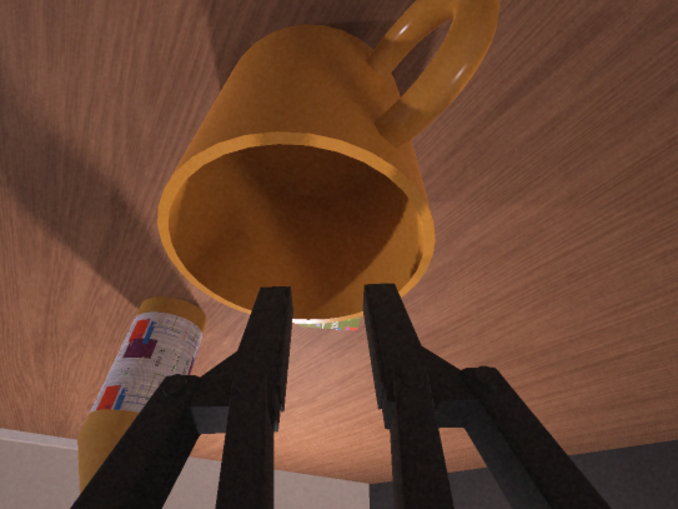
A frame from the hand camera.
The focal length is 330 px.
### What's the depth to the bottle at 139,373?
~22.6 centimeters.

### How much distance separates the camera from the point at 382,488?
~98.9 centimeters.

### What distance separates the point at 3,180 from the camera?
~18.0 centimeters.

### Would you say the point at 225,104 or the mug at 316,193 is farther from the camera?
The mug at 316,193.

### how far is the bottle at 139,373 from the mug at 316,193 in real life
~18.0 centimeters.

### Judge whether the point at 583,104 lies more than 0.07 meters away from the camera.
Yep.

